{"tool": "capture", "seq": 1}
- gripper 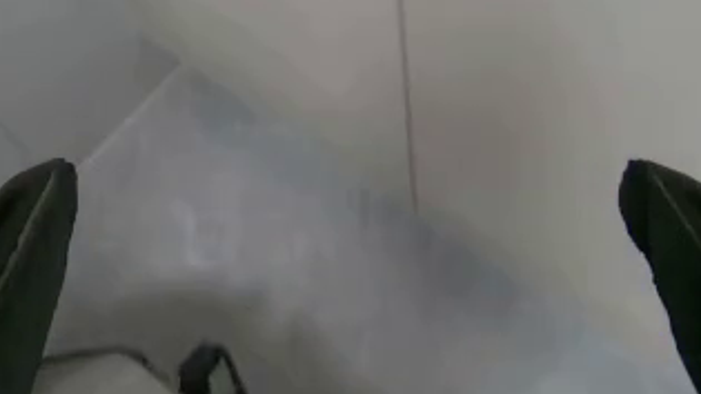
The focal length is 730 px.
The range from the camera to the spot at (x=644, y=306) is 0.646 m.
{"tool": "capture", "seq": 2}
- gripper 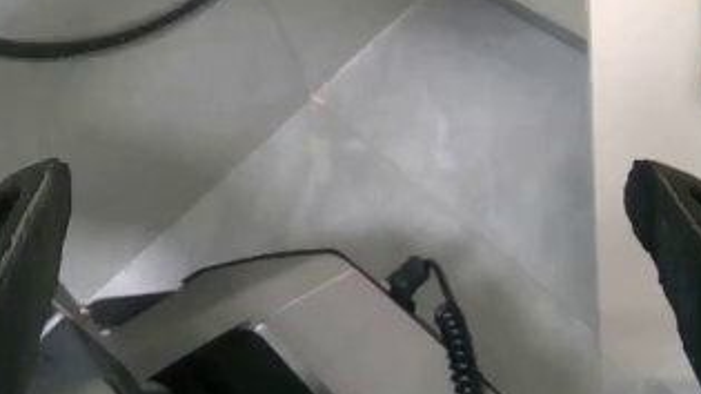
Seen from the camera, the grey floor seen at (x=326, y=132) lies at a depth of 1.006 m.
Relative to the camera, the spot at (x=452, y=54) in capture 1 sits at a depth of 0.511 m.
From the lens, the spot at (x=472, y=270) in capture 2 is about 0.854 m away.
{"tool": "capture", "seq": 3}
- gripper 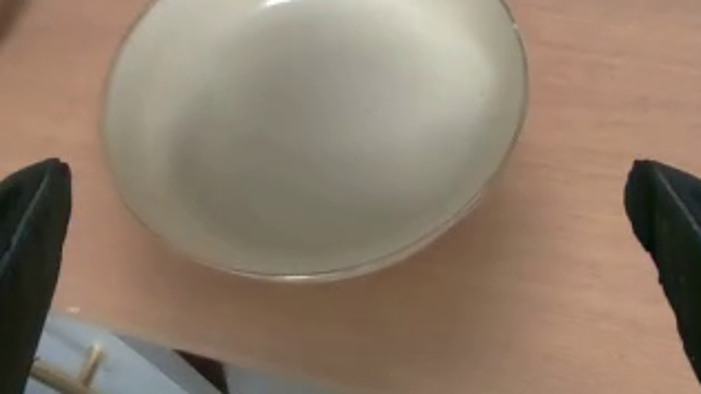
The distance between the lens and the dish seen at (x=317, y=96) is 0.258 m.
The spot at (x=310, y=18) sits 0.273 m from the camera.
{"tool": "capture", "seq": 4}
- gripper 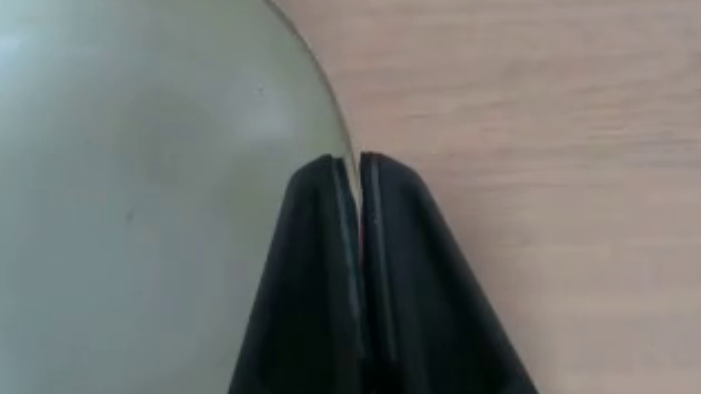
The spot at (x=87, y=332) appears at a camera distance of 0.158 m.
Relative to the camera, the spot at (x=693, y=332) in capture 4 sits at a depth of 0.145 m.
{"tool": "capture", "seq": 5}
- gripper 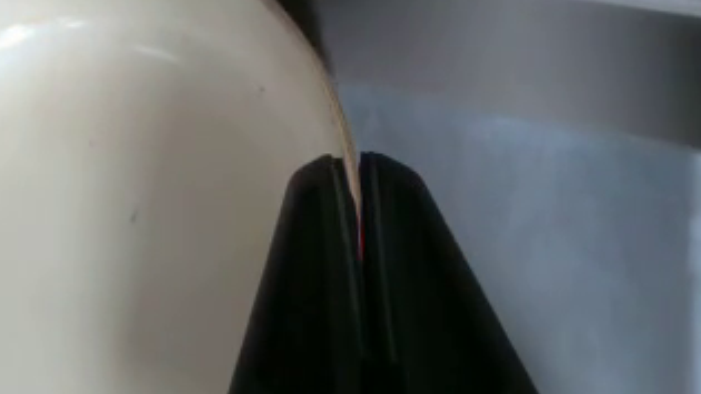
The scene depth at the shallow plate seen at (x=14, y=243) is 0.161 m.
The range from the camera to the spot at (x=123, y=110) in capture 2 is 0.855 m.
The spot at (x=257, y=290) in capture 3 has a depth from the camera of 0.223 m.
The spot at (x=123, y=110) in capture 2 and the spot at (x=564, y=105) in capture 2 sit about 0.536 m from each other.
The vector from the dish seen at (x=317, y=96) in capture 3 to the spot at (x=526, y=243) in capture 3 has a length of 0.088 m.
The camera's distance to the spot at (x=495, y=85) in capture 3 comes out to 0.252 m.
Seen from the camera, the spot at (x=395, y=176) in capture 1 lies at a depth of 0.767 m.
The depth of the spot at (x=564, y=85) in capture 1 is 0.466 m.
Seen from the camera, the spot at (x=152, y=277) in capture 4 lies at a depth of 0.159 m.
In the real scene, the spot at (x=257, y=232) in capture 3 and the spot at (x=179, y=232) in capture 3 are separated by 0.025 m, point to point.
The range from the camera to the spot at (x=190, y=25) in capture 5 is 0.154 m.
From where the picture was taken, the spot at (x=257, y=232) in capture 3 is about 0.231 m away.
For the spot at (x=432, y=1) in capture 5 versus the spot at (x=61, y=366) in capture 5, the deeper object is the spot at (x=432, y=1) in capture 5.
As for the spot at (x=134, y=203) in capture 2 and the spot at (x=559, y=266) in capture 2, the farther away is the spot at (x=134, y=203) in capture 2.
